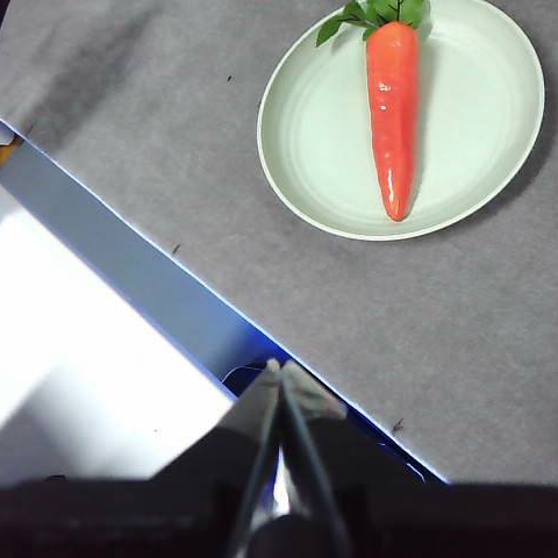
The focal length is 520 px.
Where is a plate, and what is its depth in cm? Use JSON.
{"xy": [471, 128], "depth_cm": 37.1}
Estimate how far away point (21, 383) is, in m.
0.435
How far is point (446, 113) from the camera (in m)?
0.381
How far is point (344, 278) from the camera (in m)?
0.375
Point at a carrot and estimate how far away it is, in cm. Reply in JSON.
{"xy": [392, 111], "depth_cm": 36.4}
